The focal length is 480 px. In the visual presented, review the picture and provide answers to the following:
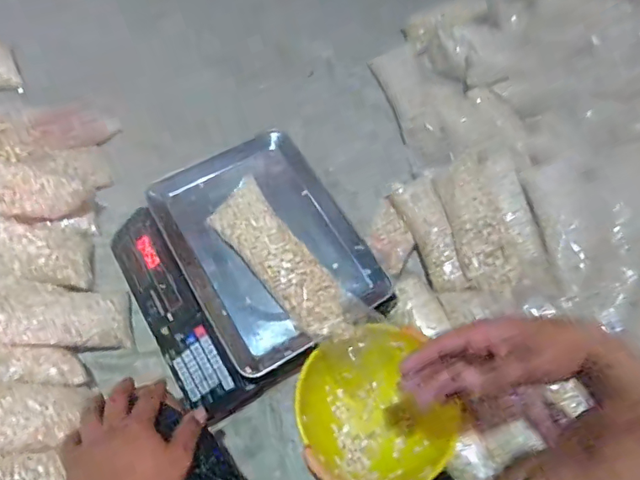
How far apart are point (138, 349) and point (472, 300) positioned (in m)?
0.50

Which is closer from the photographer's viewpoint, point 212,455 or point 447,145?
point 212,455

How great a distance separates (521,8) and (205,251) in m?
0.82

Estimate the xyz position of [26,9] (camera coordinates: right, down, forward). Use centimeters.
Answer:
(-71.0, -55.7, 116.8)

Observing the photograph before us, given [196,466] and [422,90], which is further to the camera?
[422,90]

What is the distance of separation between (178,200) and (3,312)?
0.26m

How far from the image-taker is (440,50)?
97.5 cm

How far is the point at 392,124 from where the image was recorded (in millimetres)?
948

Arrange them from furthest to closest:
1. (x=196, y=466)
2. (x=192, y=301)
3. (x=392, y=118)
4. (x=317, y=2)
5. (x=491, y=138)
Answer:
(x=317, y=2)
(x=392, y=118)
(x=491, y=138)
(x=192, y=301)
(x=196, y=466)

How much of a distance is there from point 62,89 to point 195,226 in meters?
0.82

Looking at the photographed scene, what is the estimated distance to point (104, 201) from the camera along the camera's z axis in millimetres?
813

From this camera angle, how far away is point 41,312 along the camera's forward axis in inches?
25.33

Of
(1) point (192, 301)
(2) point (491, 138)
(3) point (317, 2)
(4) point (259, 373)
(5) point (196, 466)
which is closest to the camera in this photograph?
(5) point (196, 466)

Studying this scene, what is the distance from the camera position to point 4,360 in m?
0.61

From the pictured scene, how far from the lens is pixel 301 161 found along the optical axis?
2.414 ft

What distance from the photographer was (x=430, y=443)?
650 mm

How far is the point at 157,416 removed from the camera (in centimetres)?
50.2

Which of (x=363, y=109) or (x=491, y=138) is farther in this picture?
(x=363, y=109)

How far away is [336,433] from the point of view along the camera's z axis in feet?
2.20

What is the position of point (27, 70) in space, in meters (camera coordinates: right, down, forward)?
(-0.730, -0.423, 1.204)

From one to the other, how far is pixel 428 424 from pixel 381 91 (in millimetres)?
640

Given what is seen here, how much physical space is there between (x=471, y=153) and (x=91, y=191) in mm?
624

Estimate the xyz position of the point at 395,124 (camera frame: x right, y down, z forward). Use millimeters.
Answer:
(148, -227, 943)
